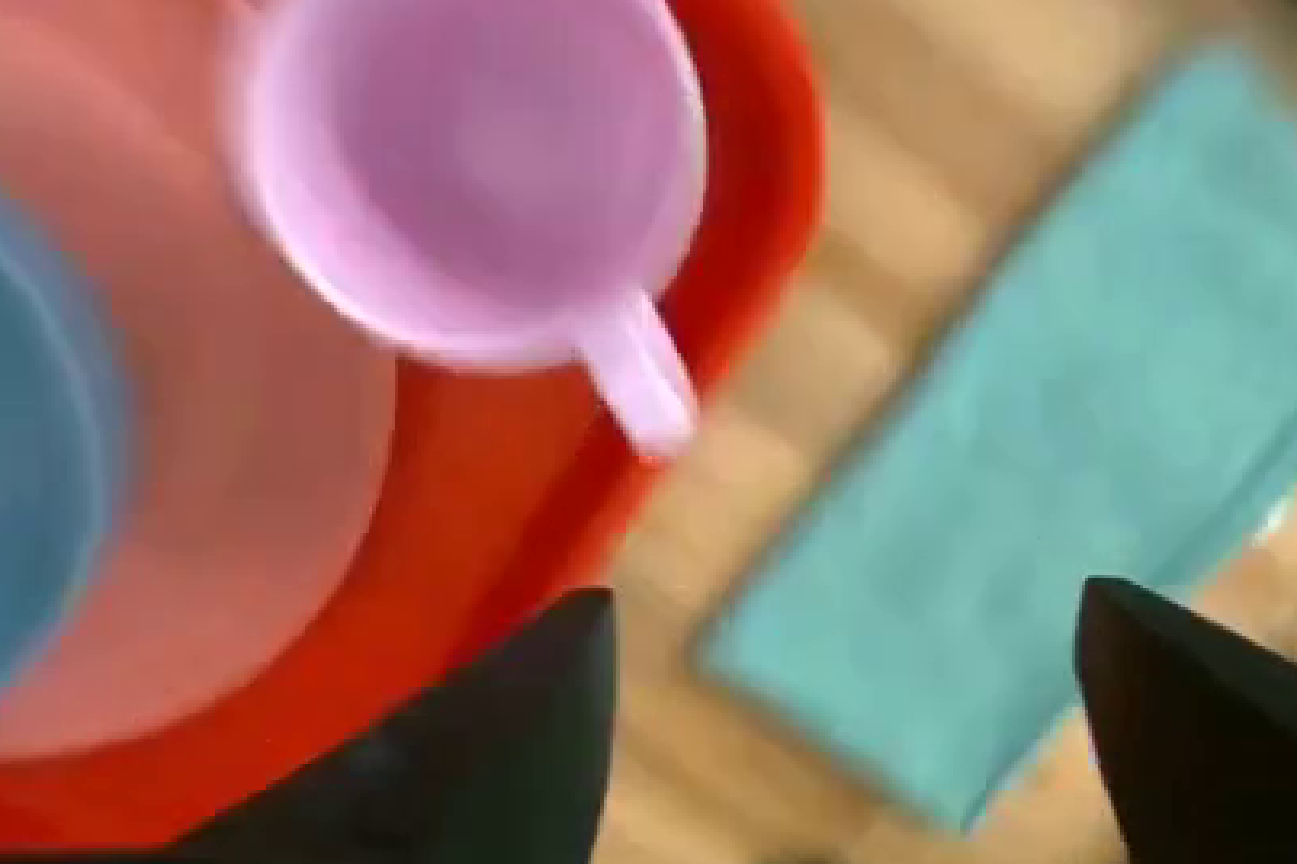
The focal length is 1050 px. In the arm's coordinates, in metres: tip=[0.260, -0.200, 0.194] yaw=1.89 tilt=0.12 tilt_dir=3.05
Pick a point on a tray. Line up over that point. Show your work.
Tray: at (518, 480)
Where the gripper would land: (753, 339)
Error right in the image: about -0.068 m
Error up in the image: about -0.041 m
Image right, in the arm's axes = (cos(yaw), sin(yaw)) = (cos(1.89), sin(1.89)) = (-0.314, 0.949)
Image up, in the arm's axes = (-sin(yaw), cos(yaw)) = (-0.949, -0.314)
Move = error right * image right + error up * image up = -0.068 * (-0.314, 0.949) + (-0.041) * (-0.949, -0.314) = (0.060, -0.052) m
New position = tip + move = (0.260, -0.200) + (0.060, -0.052) = (0.320, -0.252) m
Distance to move = sqrt(0.060^2 + (-0.052)^2) = 0.079 m
Lined up already (within 0.02 m)? 0.079 >= 0.02, so no
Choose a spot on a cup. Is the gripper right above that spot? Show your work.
Cup: at (467, 104)
Where the gripper would land: (753, 339)
Error right in the image: about -0.061 m
Error up in the image: about 0.059 m
Image right, in the arm's axes = (cos(yaw), sin(yaw)) = (cos(1.89), sin(1.89)) = (-0.314, 0.949)
Image up, in the arm's axes = (-sin(yaw), cos(yaw)) = (-0.949, -0.314)
Move = error right * image right + error up * image up = -0.061 * (-0.314, 0.949) + 0.059 * (-0.949, -0.314) = (-0.037, -0.076) m
New position = tip + move = (0.260, -0.200) + (-0.037, -0.076) = (0.223, -0.276) m
Distance to move = sqrt((-0.037)^2 + (-0.076)^2) = 0.085 m
Lined up (within 0.02 m)? 0.085 >= 0.02, so no
